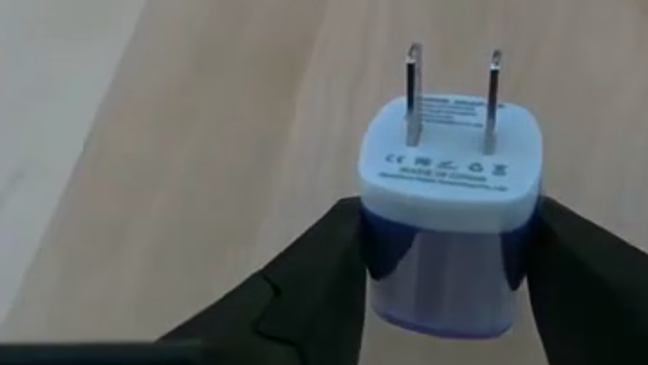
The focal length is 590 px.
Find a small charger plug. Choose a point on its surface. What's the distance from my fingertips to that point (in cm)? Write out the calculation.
Where the fingertips would meet: at (441, 219), depth ≈ 11.0 cm
Small charger plug: at (452, 145), depth ≈ 10.0 cm
Forward = object depth - fingertip depth = 10.0 - 11.0 = -1.0 cm
Right of the fingertips ≈ 0.1 cm
Down from the fingertips ≈ -1.4 cm
Straight-line distance = sqrt(forward^2 + right^2 + down^2) = sqrt((-1.0)^2 + 0.1^2 + (-1.4)^2) = 1.7 cm
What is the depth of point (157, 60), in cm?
14.7
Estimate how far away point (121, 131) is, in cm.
14.0
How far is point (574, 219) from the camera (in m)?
0.095
